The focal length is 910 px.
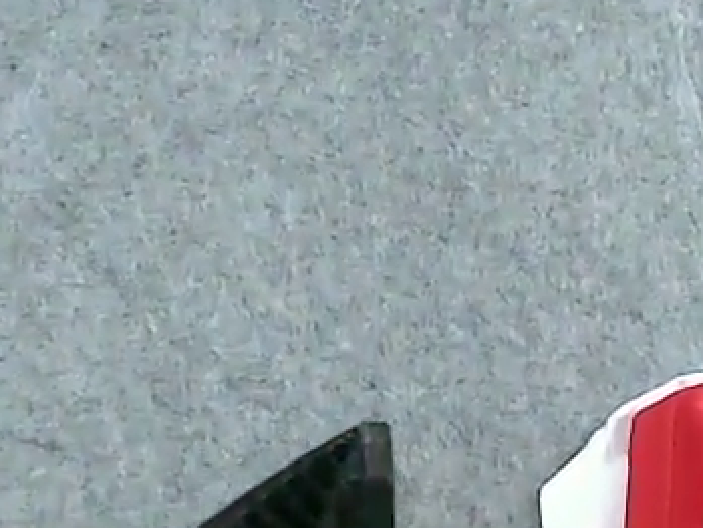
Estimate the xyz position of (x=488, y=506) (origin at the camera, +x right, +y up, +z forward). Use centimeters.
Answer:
(4.2, -7.4, 27.6)

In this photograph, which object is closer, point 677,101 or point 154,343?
point 154,343

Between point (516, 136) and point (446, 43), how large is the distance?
0.135 feet

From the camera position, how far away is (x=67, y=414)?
0.905 ft

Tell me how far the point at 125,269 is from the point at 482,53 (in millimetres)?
140

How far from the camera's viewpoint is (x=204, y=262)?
291mm

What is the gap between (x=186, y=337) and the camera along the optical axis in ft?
0.93

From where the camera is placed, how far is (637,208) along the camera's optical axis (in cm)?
30.7

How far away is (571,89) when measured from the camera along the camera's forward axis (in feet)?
1.04

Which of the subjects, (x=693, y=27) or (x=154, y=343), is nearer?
(x=154, y=343)

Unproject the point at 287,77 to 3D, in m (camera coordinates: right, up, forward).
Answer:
(-0.021, 0.062, 0.311)

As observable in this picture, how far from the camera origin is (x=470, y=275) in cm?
29.6

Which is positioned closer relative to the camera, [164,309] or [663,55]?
[164,309]

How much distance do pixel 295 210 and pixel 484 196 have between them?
0.06m

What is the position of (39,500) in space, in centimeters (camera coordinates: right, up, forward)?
(-8.8, -6.8, 26.9)

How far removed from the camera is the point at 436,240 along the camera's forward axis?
299 mm

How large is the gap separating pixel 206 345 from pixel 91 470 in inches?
1.90

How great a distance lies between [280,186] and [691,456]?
0.15 m

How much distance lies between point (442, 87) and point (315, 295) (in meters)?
0.09

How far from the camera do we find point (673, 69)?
323 mm

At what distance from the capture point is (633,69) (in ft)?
1.06
